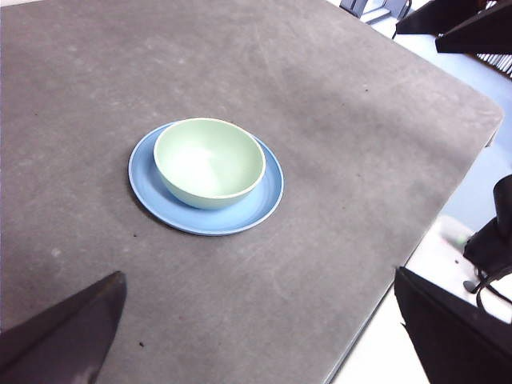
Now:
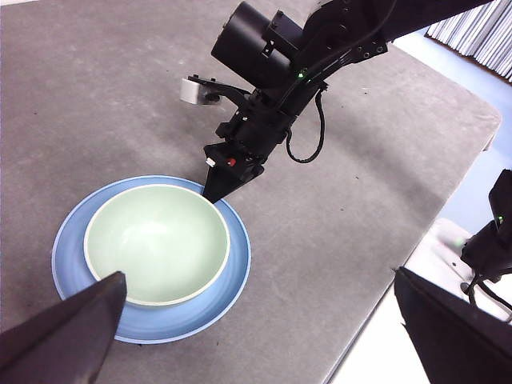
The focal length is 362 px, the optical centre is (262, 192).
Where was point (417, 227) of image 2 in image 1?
[419, 225]
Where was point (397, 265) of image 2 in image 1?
[399, 263]
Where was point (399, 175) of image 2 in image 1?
[401, 173]
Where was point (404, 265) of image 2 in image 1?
[405, 264]
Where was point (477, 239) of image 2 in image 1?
[479, 236]
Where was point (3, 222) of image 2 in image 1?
[5, 224]
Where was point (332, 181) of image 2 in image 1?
[333, 179]
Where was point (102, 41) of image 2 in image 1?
[101, 41]
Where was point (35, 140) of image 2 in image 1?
[36, 141]
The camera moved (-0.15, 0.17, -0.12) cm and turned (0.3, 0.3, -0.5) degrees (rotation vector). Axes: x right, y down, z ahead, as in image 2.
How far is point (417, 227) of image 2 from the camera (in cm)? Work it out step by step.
Match in image 1: (419, 225)
Lens distortion: small
With the camera's turn undone = (419, 225) rotated by (-0.3, -0.3, 0.5) degrees = (417, 228)
Disparity in y = 228 - 227 = 1 px, too small to triangulate
Estimated depth ≈ 53.7 cm
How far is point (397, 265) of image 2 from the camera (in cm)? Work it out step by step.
Match in image 1: (399, 263)
Lens distortion: small
With the camera's turn undone = (399, 263) rotated by (-0.3, -0.3, 0.5) degrees = (396, 266)
Disparity in x = 396 - 397 = -1 px, too small to triangulate
Estimated depth ≈ 48.3 cm
